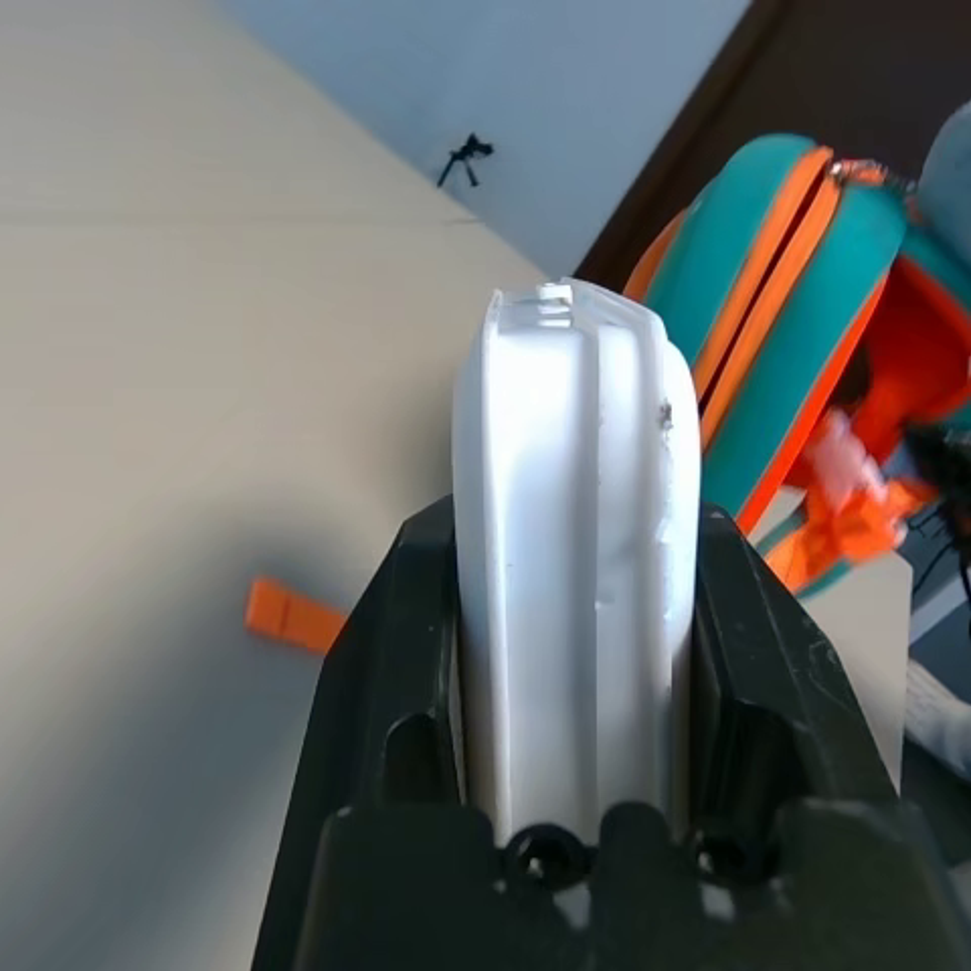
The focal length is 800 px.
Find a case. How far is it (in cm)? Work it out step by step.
Location: (579, 545)
Endpoints: (457, 566), (693, 556)
Apparent size = √((693 - 457)² + (566 - 556)²) = 236 px
True size ≈ 2.7 cm
Distance from the camera = focal length · true size / apparent size = 800 · 2.7 / 236 = 9.2 cm
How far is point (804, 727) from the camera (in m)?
0.07
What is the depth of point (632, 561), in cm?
8.8
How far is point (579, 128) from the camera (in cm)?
237.0
